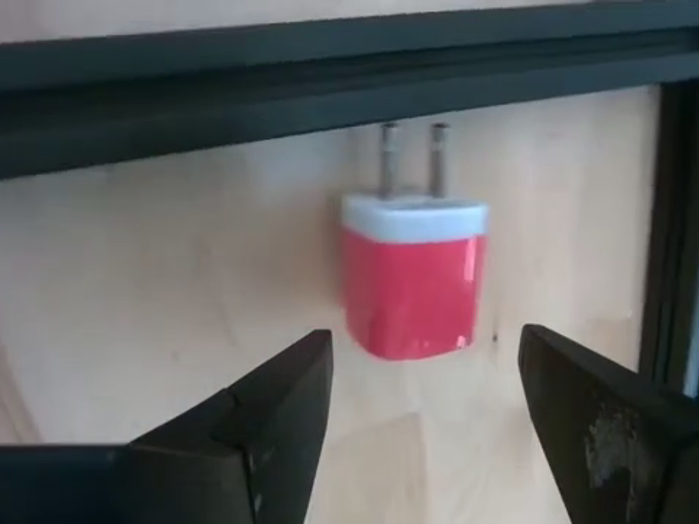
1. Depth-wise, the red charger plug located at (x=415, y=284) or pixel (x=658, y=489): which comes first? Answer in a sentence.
The nearer to the camera, of the red charger plug located at (x=415, y=284) and pixel (x=658, y=489), is pixel (x=658, y=489).
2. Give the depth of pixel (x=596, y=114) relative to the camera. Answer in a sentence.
Measured from the camera, pixel (x=596, y=114) is 13.6 cm away.
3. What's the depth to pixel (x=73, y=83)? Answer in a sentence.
The z-distance from the camera to pixel (x=73, y=83) is 8.4 cm.
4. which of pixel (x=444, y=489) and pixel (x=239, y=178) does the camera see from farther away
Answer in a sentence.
Between pixel (x=239, y=178) and pixel (x=444, y=489), the one that lies farther from the camera is pixel (x=444, y=489).
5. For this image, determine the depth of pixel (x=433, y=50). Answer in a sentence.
Pixel (x=433, y=50) is at a depth of 9.9 cm.
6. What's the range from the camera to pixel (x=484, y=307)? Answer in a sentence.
The picture puts pixel (x=484, y=307) at a depth of 14.4 cm.
